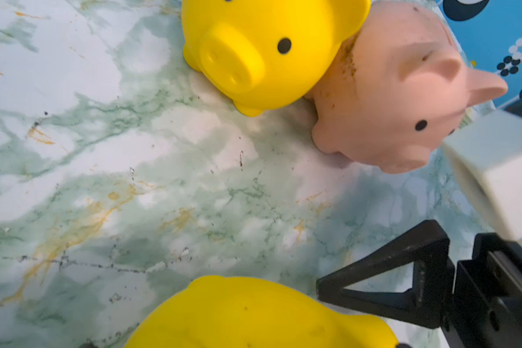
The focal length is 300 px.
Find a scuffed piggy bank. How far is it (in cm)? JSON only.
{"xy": [276, 1], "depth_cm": 14.4}
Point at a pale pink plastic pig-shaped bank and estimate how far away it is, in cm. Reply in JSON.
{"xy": [397, 89], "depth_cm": 18.6}
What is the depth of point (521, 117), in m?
0.094
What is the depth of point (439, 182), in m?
0.335
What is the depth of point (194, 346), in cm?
8.4
